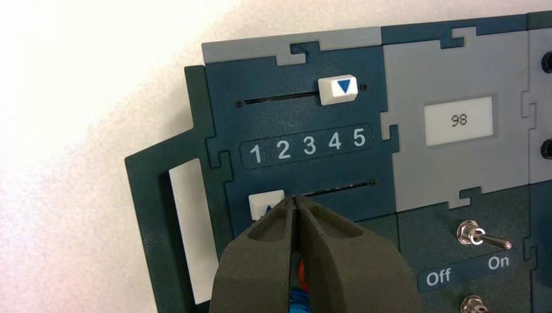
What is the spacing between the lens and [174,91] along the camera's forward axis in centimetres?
21.9

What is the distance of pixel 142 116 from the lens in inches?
8.48

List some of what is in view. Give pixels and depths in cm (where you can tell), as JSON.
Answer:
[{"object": "small display", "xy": [458, 120], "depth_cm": 17.1}, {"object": "bottom slider", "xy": [265, 203]}, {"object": "top slider", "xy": [338, 88], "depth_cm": 13.9}]

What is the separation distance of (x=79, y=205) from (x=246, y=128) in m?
0.161

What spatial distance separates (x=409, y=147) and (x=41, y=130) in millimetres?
253

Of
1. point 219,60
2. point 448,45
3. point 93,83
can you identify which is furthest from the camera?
point 93,83

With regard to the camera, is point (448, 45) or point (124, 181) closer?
point (448, 45)

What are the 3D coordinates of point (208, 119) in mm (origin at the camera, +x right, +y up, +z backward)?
(-34, 20, -144)

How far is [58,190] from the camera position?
0.211 m

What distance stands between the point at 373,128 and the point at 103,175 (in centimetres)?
19.9

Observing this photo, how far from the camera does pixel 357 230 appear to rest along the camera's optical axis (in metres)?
0.092

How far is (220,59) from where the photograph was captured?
14.2cm

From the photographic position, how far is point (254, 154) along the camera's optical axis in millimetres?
150

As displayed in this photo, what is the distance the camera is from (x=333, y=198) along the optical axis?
0.528ft

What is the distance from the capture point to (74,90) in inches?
8.05

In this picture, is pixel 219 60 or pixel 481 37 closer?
pixel 219 60

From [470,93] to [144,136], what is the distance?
22.7cm

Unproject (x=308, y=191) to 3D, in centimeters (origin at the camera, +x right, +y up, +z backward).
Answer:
(1.9, -1.8, -15.8)
